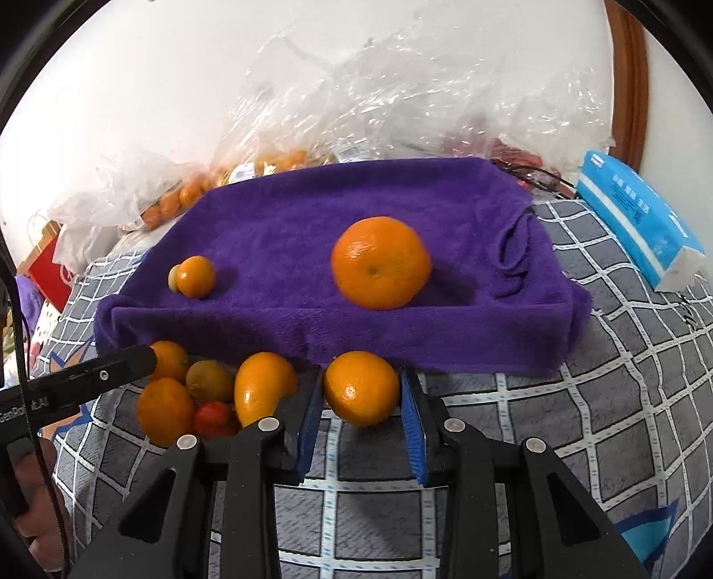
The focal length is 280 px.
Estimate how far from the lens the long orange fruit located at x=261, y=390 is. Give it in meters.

Maybe 0.114 m.

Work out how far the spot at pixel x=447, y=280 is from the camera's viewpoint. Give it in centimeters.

The depth is 17.0 cm.

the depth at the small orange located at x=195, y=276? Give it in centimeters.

That's 18.1 cm.

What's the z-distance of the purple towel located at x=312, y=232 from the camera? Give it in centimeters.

Its depth is about 23.3 cm.

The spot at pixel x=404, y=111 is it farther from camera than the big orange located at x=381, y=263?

Yes

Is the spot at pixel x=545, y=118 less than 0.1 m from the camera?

No

